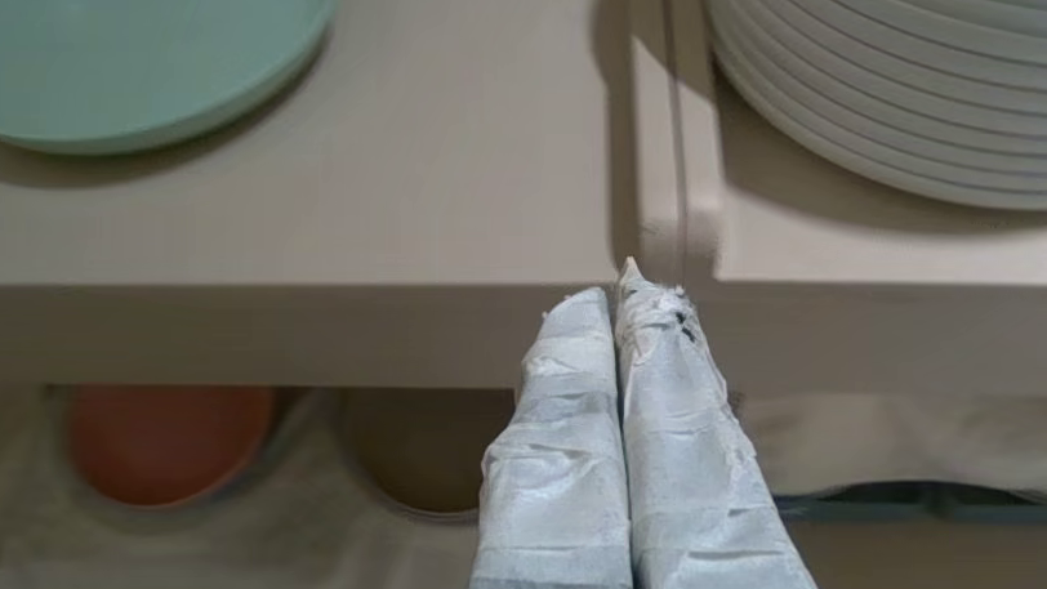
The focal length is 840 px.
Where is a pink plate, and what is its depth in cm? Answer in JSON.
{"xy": [166, 440], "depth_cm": 71.8}
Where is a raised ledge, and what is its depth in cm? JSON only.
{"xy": [1006, 235], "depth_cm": 30.9}
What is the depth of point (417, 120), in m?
0.339
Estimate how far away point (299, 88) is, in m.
0.351
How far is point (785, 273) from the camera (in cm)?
30.2
